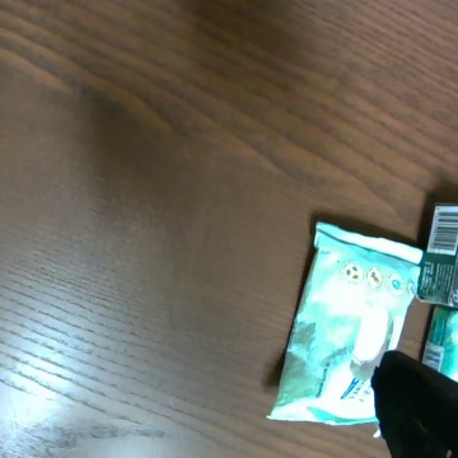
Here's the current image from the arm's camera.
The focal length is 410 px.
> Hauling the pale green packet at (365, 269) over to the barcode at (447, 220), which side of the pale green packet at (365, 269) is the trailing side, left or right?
left
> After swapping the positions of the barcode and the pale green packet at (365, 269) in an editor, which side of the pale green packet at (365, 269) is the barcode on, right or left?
left
